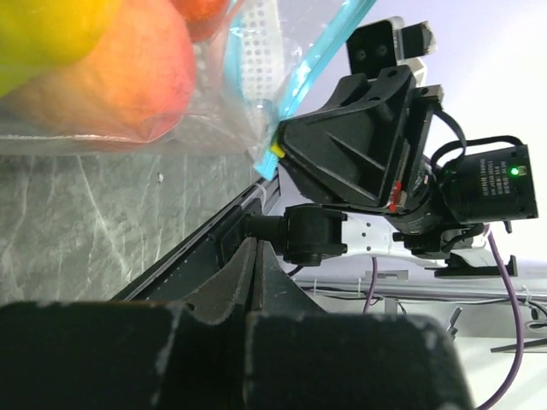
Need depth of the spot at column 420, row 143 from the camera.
22.1 cm
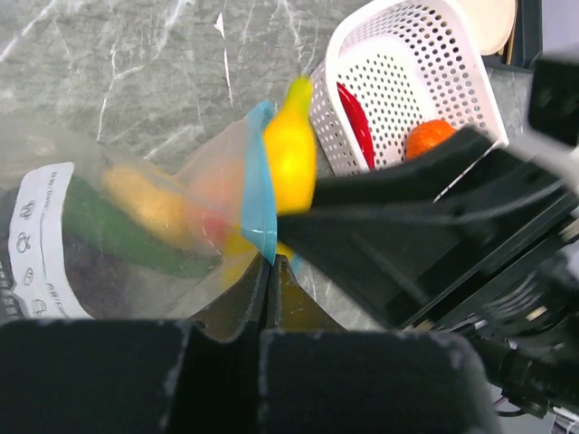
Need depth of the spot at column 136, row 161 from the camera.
32.9 cm
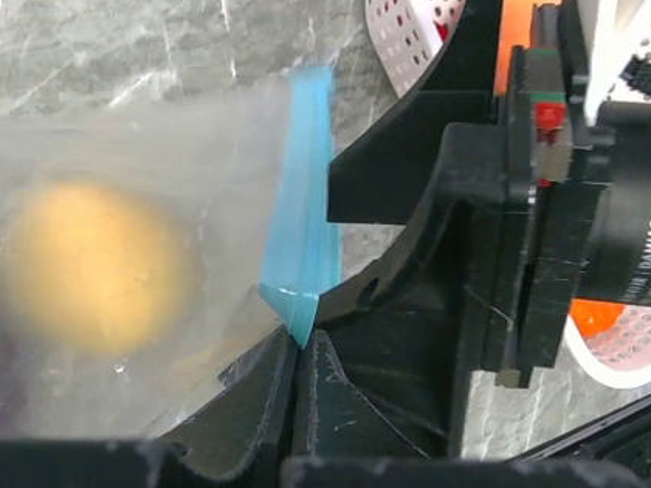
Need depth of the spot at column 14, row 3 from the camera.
30.2 cm
